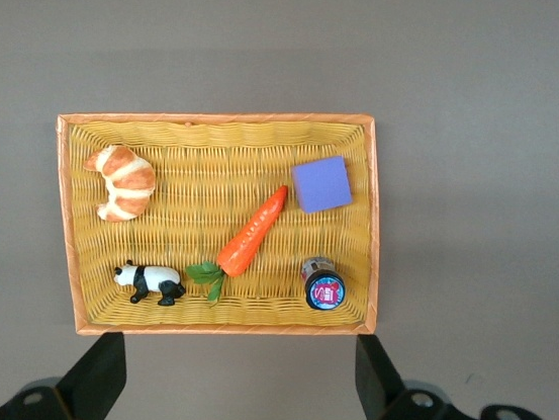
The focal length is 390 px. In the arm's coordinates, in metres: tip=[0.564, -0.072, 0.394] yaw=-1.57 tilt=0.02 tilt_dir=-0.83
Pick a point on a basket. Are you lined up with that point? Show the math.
Basket: at (219, 164)
Spot straight below the gripper: (254, 235)
Gap right in the image ~ -0.046 m
Gap up in the image ~ 0.095 m
Image right, in the arm's axes = (cos(yaw), sin(yaw)) = (cos(-1.57), sin(-1.57)) = (0.001, -1.000)
Image up, in the arm's axes = (-sin(yaw), cos(yaw)) = (1.000, 0.001)
Move = gap right * image right + gap up * image up = -0.046 * (0.001, -1.000) + 0.095 * (1.000, 0.001) = (0.095, 0.046) m
New position = tip + move = (0.564, -0.072) + (0.095, 0.046) = (0.659, -0.026) m
Length of the move = sqrt(0.095**2 + 0.046**2) = 0.106 m
Lined up (within 0.02 m)? 0.106 >= 0.02, so no
